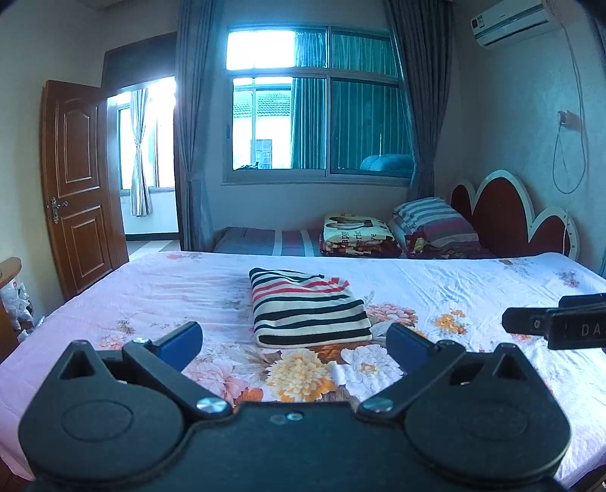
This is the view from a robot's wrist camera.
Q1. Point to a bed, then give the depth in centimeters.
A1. column 474, row 287, 71 centimeters

